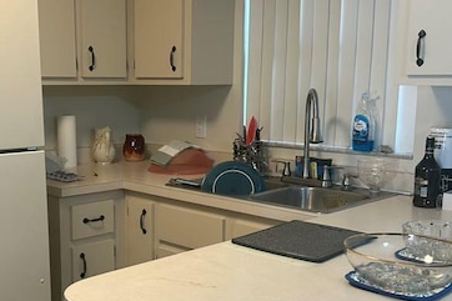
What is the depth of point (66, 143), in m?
3.195
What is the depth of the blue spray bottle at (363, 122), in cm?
259.4
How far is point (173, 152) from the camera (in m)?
3.106
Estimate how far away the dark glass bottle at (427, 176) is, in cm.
214.6
